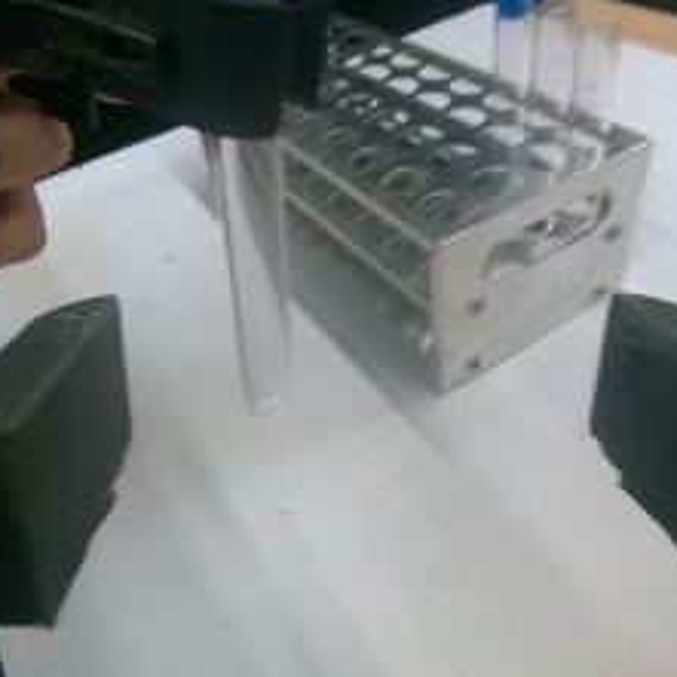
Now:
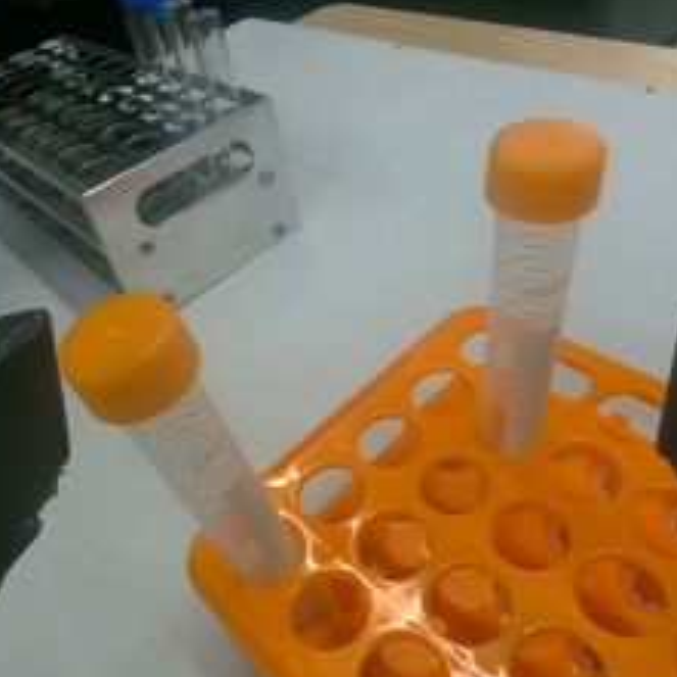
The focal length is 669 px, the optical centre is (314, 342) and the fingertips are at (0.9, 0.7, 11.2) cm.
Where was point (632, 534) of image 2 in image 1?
out of view
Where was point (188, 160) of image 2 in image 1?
[552, 209]
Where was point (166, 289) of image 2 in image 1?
[477, 353]
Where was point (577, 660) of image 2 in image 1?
out of view
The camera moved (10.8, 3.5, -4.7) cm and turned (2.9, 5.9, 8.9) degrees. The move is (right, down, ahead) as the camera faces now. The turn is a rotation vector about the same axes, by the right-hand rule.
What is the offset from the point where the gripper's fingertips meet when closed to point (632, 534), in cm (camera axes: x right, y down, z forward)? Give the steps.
In image 1: out of view, so can't triangulate
Depth by eye ≈ 15.0 cm
Right of the camera = (x - centre x) × depth / focal length = (632 - 314) × 15.0 / 669 = 7.1 cm
Down from the camera = (y - centre y) × depth / focal length = (534 - 342) × 15.0 / 669 = 4.3 cm
Offset = (right, down, depth) - fingertips = (7.1, 4.3, 15.0) - (0.9, 0.7, 11.2) = (6.2, 3.6, 3.8) cm
Would the fingertips close on that exact spot? no
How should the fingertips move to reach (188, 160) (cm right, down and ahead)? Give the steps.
In image 1: (552, 209)
Lens distortion: small
Without the rotation = (552, 209) rotated by (-2.9, -5.9, -8.9) degrees = (456, 219)
Parallax in x = 456 - 188 = 268 px
Pixels from centre = 456 - 314 = 142 px
Depth = (focal length × move right - pixels from centre × move ahead) / parallax = (669 × 10.8 - 142 × (-4.7)) / 268 = (7225.2 - (-667.4)) / 268 = 7892.6 / 268 = 29.5 cm
Right of the camera = (x - centre x) × depth / focal length = (188 - 314) × 29.5 / 669 = -5.6 cm
Down from the camera = (y - centre y) × depth / focal length = (160 - 342) × 29.5 / 669 = -8.0 cm
Offset = (right, down, depth) - fingertips = (-5.6, -8.0, 29.5) - (0.9, 0.7, 11.2) = (-6.5, -8.7, 18.3) cm
Would the fingertips close on that exact spot? no
